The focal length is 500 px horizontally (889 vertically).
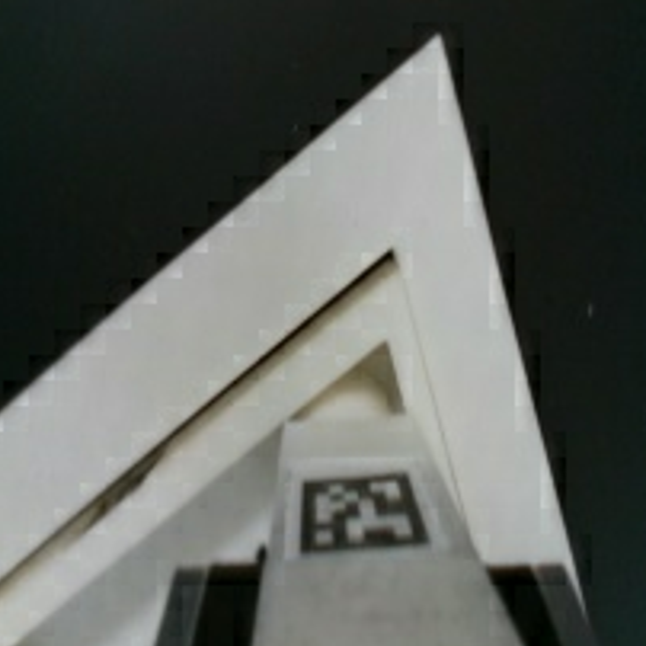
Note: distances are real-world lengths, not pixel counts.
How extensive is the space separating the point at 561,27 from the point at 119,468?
0.133 metres

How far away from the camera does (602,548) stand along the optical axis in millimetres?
144

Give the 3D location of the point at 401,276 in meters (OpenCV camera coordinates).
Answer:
(0.018, -0.006, 0.116)

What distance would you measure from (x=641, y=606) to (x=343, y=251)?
0.107 m

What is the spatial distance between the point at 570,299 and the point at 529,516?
0.143 ft

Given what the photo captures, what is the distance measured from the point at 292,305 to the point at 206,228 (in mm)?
41

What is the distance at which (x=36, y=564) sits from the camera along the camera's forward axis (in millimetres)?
131

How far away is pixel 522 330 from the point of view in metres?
0.142

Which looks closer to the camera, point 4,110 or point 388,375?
point 388,375

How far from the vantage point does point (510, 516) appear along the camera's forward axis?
11.7 cm

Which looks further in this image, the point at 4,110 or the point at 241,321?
the point at 4,110

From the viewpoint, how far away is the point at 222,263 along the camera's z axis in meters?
0.121

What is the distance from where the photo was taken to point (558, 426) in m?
0.143

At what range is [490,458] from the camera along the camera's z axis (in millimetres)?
117

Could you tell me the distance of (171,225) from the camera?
0.488 ft

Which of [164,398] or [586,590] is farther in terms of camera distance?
[586,590]

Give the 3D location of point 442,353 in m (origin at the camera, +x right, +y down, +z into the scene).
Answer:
(0.028, 0.004, 0.116)

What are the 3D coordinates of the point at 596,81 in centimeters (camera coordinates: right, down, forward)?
(7.5, -3.7, 13.7)

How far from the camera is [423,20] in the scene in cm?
13.9

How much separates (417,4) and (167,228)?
3.13 inches

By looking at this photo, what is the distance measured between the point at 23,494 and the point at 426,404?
0.100 metres
